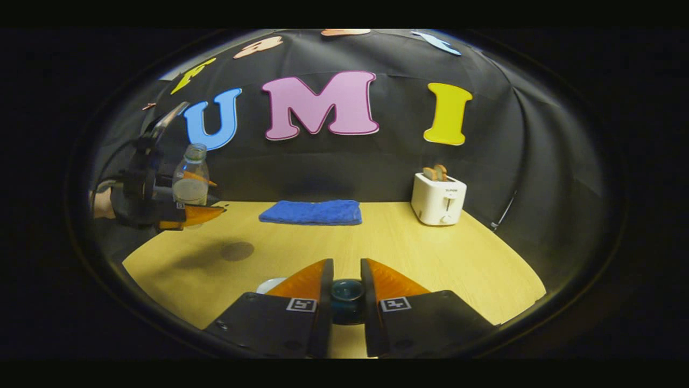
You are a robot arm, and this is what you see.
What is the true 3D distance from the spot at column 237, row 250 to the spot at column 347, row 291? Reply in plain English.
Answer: It's about 42.2 cm.
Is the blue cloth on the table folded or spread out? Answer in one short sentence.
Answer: The blue cloth is folded.
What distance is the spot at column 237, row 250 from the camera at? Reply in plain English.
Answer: 38.5 cm from the camera.
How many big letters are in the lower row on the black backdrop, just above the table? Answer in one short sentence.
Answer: There are three big letters in the lower row.
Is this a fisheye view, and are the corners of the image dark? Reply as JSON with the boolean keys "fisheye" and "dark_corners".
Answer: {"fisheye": true, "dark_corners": true}
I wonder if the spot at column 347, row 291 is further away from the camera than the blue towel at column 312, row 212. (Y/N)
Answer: N.
